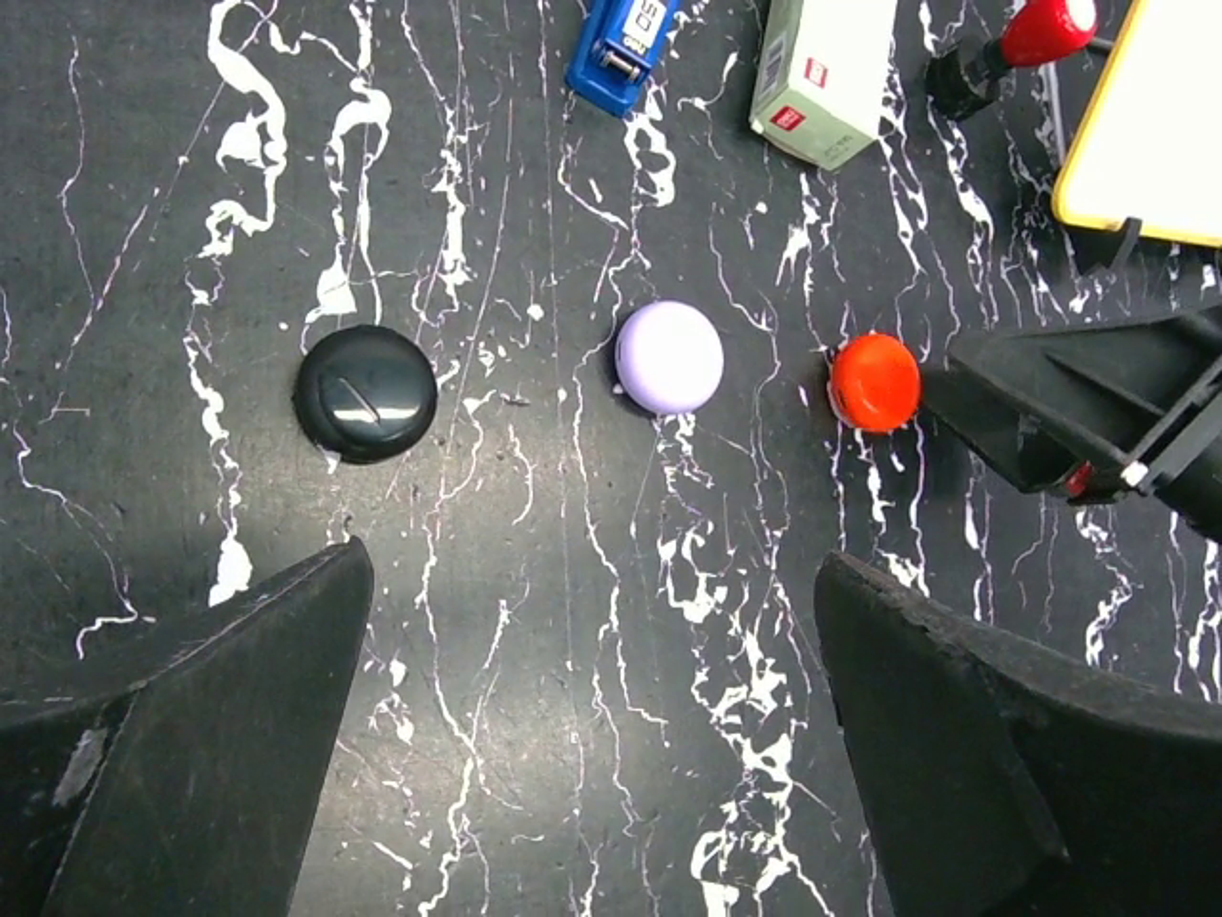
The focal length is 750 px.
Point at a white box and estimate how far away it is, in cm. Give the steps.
Position in the image: (816, 104)
Endpoints: (759, 69), (883, 88)
Span in the image = √((883 − 759)² + (88 − 69)²) = 125 px
Physical span ≈ 6.1 cm
Depth = focal length × physical span ÷ span in the image = 750 × 6.1 ÷ 125 = 36.6 cm
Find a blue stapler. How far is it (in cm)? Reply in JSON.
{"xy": [621, 42], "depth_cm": 30.4}
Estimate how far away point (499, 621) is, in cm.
29.7
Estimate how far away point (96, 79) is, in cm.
25.3
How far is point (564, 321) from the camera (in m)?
0.320
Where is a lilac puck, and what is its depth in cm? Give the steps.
Position in the image: (669, 348)
Endpoints: (669, 300), (669, 413)
Span in the image = 413 − 300 = 113 px
Physical span ≈ 4.8 cm
Depth = focal length × physical span ÷ span in the image = 750 × 4.8 ÷ 113 = 31.9 cm
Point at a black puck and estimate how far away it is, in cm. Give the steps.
Position in the image: (367, 383)
Endpoints: (302, 362), (428, 426)
Span in the image = √((428 − 302)² + (426 − 362)²) = 141 px
Physical span ≈ 4.8 cm
Depth = focal length × physical span ÷ span in the image = 750 × 4.8 ÷ 141 = 25.5 cm
